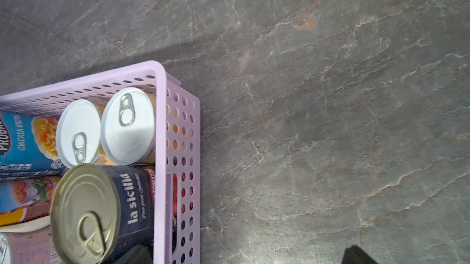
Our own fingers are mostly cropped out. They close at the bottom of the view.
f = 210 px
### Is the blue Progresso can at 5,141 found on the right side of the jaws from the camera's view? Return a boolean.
False

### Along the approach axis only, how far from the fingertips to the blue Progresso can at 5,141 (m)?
0.145m.

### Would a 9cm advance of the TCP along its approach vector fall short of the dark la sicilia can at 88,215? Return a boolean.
False

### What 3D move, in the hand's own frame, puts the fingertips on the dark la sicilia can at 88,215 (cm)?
It's 11.6cm to the left, 2.5cm down and 5.1cm forward.

